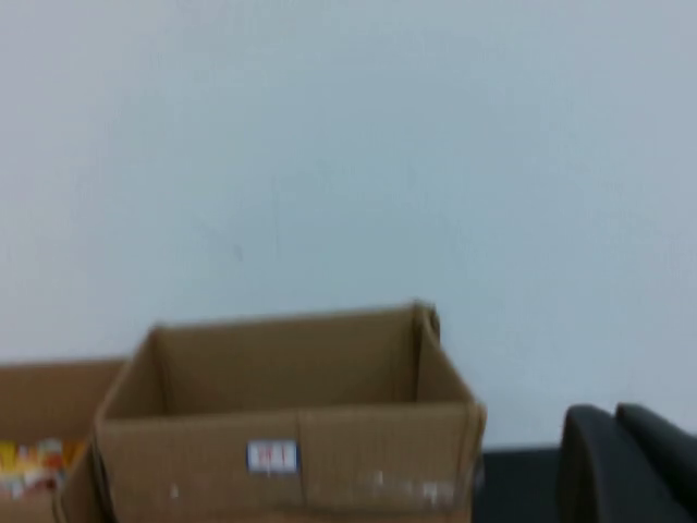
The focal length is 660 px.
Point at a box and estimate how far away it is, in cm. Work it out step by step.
Pixel: (344, 413)
Endpoints: (97, 420), (481, 406)
Apparent size = sqrt((481 - 97)^2 + (420 - 406)^2) = 384 px
True size: about 28.5 cm
Distance from the camera = focal length * true size / apparent size = 660 * 28.5 / 384 = 49.0 cm
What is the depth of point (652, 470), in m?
0.092
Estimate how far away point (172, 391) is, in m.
0.661
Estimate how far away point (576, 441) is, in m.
0.108
